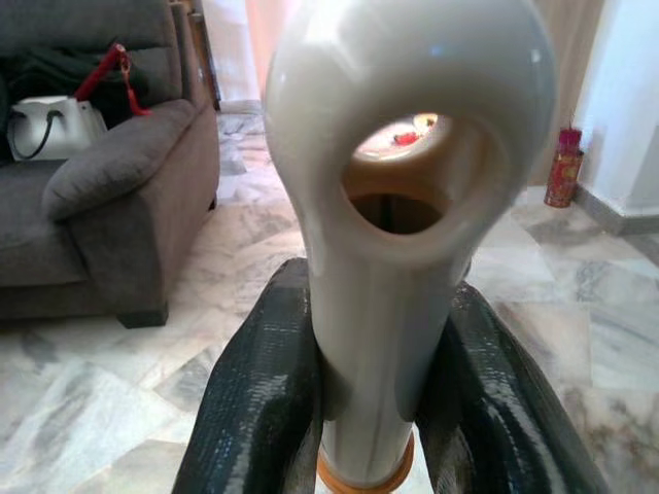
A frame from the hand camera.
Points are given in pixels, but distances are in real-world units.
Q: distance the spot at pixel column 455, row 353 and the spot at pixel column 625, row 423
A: Best guess: 111.5 cm.
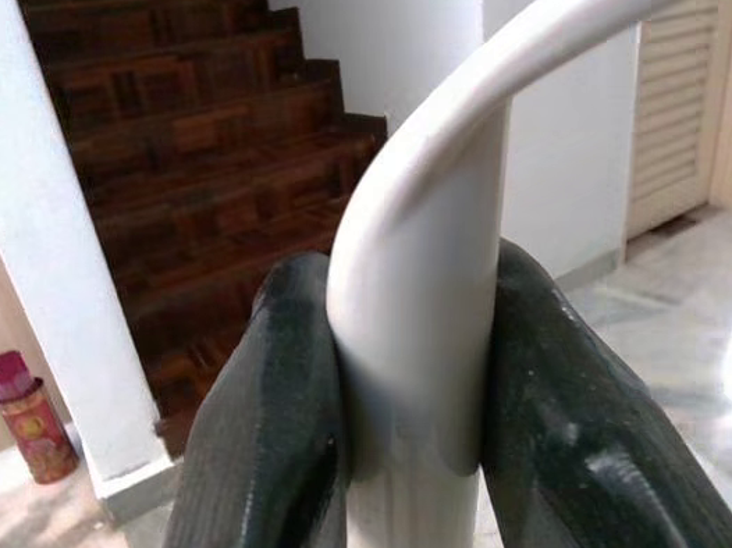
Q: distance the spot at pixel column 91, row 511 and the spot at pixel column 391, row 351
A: Best guess: 132.9 cm.
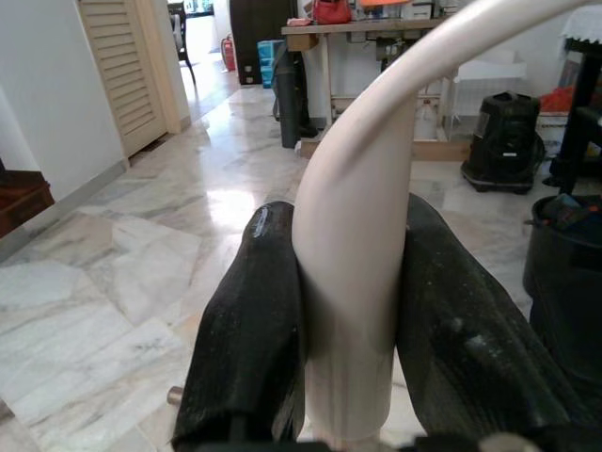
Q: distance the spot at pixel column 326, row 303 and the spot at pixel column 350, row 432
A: Best guess: 4.1 cm.
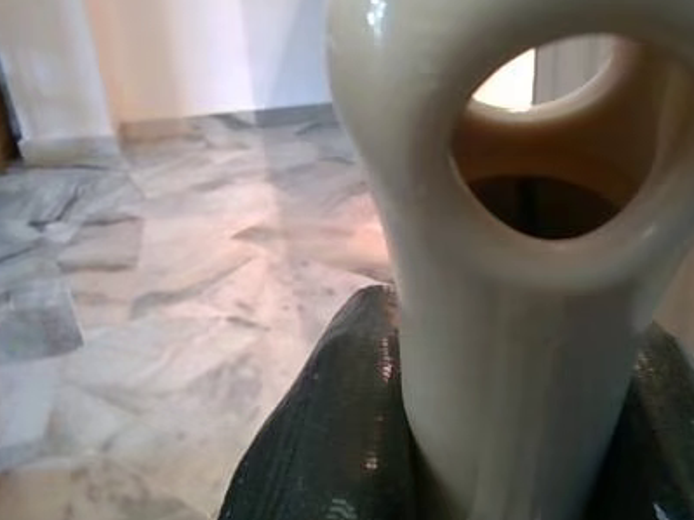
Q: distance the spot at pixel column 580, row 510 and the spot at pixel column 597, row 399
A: Best guess: 1.9 cm.
